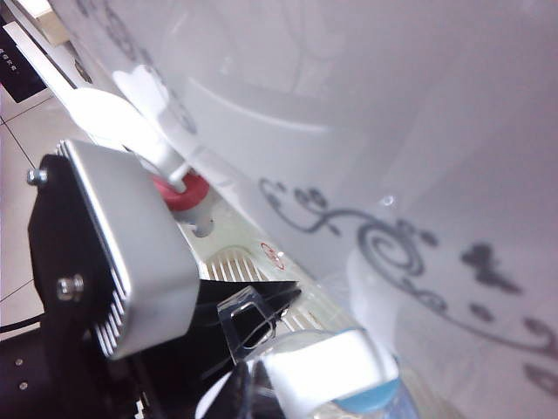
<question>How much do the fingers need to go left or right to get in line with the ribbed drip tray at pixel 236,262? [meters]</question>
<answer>0.037 m to the left</answer>
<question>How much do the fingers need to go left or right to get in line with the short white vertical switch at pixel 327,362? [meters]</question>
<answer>0.020 m to the right</answer>
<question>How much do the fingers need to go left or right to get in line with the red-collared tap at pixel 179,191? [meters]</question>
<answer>0.038 m to the left</answer>
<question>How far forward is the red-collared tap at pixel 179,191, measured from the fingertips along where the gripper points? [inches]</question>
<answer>3.3 in</answer>
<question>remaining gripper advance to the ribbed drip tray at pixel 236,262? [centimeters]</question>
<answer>21.2 cm</answer>
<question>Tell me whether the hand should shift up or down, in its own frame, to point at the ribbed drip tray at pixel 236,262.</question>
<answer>down</answer>
